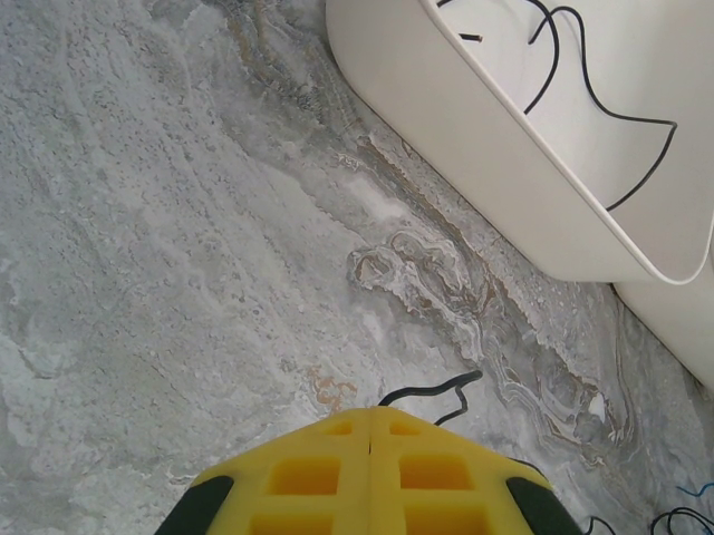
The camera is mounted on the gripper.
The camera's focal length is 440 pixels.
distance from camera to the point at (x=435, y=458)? Approximately 71 millimeters.
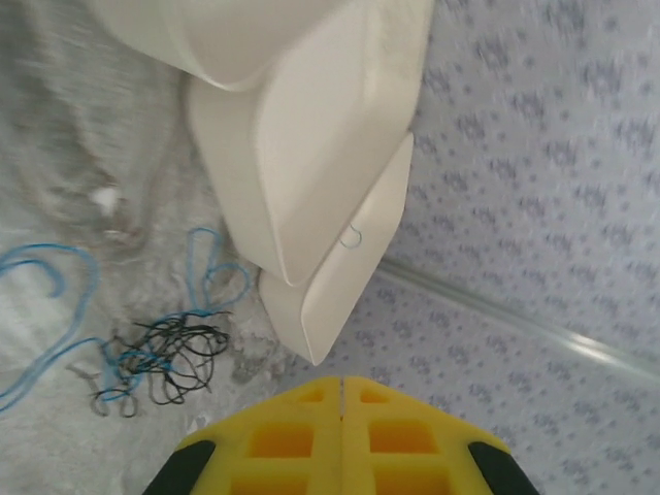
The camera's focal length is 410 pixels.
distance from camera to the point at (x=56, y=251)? Approximately 252 millimeters.
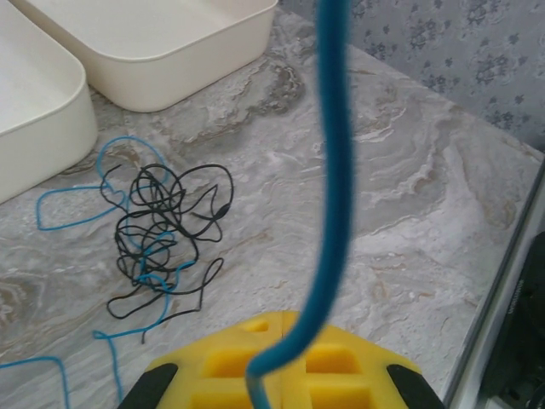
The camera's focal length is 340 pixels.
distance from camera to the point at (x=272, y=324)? Approximately 82 millimeters.
